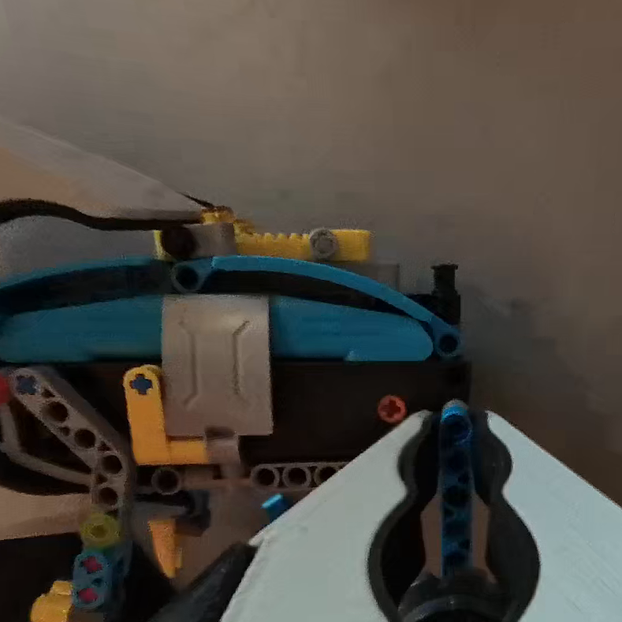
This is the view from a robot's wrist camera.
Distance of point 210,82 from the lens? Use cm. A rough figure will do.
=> 25
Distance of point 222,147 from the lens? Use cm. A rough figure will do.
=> 25
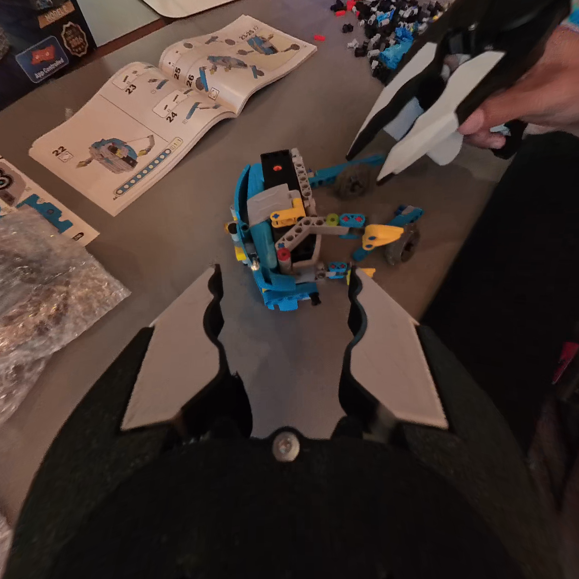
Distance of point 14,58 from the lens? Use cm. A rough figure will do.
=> 26
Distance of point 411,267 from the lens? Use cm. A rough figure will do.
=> 24
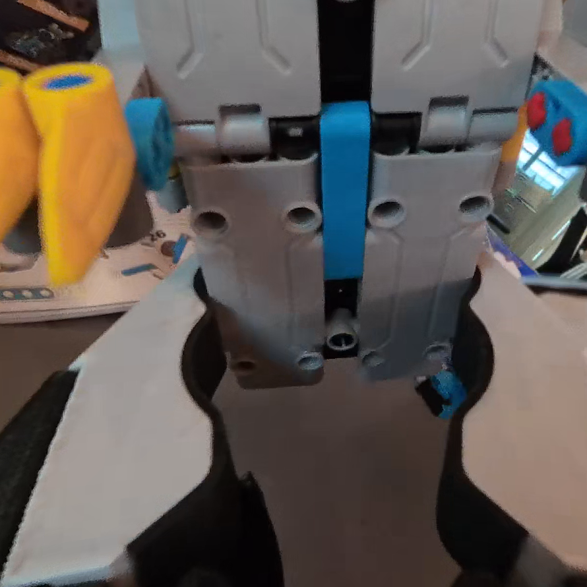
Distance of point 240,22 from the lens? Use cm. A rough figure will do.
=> 7
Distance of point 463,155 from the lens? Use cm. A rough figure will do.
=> 9
